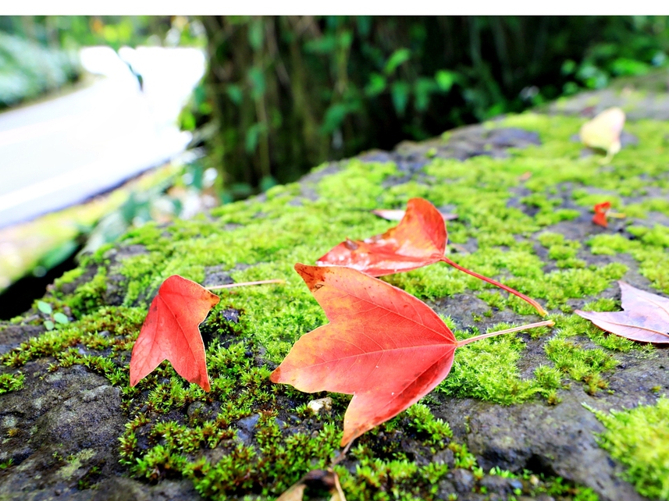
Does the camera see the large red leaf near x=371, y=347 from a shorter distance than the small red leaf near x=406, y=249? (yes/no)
yes
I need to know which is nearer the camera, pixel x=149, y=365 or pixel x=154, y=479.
pixel x=154, y=479
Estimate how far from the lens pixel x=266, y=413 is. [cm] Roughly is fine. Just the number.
15
